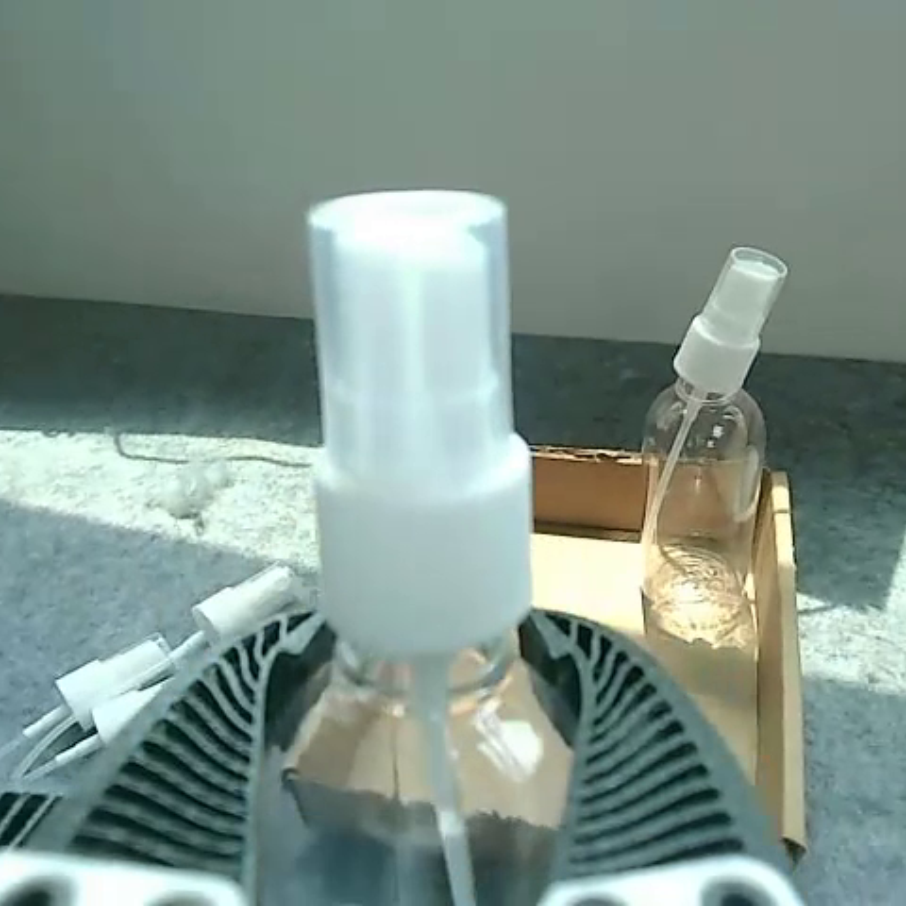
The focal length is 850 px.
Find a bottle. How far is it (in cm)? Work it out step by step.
Pixel: (703, 438)
Edges: (648, 480), (758, 488)
Span in pixels = √((758 - 648)² + (488 - 480)²) = 110 px
Real span ≈ 3.7 cm
Depth = focal length × real span / span in pixels = 850 × 3.7 / 110 = 28.6 cm
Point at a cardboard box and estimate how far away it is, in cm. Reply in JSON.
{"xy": [589, 491], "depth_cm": 36.1}
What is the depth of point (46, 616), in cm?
37.6
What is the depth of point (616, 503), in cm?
36.1
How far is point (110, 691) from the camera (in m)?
0.319
